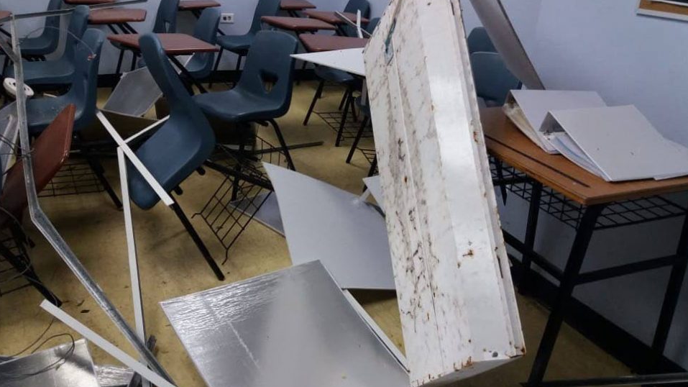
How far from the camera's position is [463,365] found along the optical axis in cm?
87

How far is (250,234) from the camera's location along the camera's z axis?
2484mm

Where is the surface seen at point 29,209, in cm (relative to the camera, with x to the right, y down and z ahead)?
(-94, 5, 152)

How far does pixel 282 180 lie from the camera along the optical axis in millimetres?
2176

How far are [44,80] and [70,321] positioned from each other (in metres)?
2.51

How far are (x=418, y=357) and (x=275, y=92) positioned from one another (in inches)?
80.7

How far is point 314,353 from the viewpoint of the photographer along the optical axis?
1.51 m

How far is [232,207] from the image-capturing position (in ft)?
8.84

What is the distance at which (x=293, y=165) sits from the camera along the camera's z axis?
3.24 metres

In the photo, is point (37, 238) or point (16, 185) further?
point (37, 238)

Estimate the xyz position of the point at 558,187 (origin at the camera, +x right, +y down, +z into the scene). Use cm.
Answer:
(45, -1, 109)

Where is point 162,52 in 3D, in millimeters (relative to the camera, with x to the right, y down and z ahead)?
(-743, -577, 2091)

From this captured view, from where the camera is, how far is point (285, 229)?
2002mm

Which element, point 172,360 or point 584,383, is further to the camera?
point 172,360

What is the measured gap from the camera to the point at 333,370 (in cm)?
146

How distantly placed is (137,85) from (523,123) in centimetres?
261

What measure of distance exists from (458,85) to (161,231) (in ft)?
6.02

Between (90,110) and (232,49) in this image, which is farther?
(232,49)

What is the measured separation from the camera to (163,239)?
2.41m

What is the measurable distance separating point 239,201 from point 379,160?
1293mm

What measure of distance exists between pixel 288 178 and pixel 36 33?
11.7 feet

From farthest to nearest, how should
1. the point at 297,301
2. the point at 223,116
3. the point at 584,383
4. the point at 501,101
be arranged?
the point at 223,116, the point at 501,101, the point at 297,301, the point at 584,383

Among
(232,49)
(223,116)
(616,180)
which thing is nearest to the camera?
(616,180)
